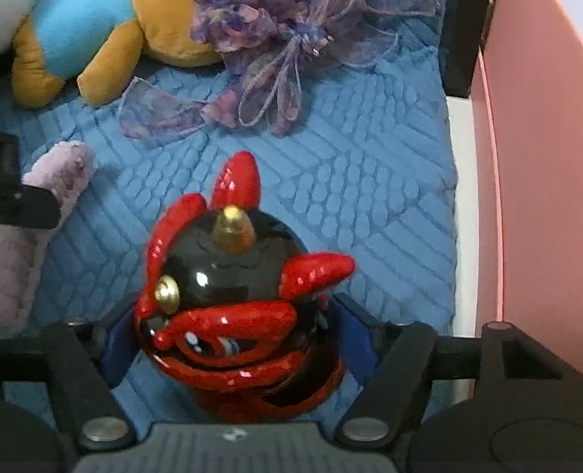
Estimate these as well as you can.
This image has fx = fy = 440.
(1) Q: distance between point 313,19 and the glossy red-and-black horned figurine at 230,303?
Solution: 22.4 centimetres
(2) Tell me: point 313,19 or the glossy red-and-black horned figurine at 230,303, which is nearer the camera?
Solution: the glossy red-and-black horned figurine at 230,303
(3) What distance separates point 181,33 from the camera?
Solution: 25.6 centimetres
